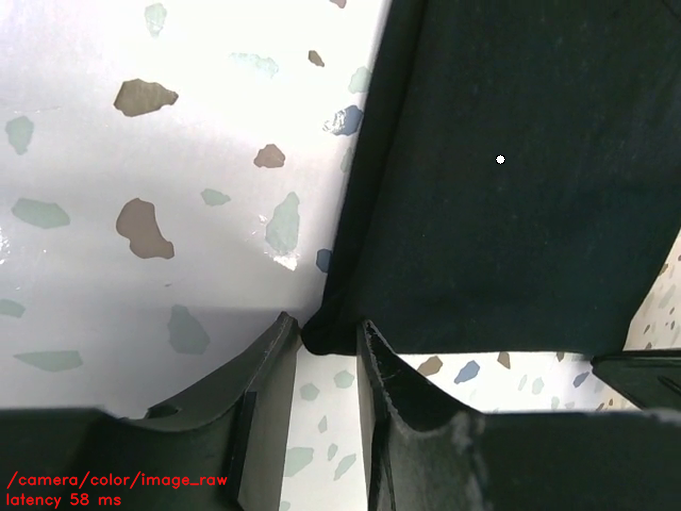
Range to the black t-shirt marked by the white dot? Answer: 17.8 cm
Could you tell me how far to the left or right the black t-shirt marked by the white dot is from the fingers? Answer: right by 7.5 cm
